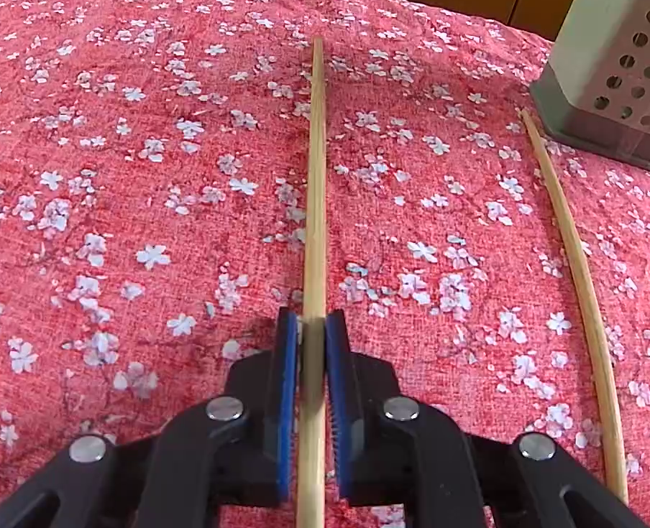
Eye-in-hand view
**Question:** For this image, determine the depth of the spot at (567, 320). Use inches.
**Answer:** 5.9 in.

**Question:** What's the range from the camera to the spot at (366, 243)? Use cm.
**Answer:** 15.6 cm.

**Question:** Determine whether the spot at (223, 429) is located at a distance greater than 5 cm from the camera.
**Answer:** Yes.

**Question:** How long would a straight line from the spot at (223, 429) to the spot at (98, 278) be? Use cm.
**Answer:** 8.4 cm.

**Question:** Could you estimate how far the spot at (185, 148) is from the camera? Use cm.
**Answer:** 16.9 cm.

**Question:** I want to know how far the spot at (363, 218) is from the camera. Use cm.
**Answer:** 16.2 cm.

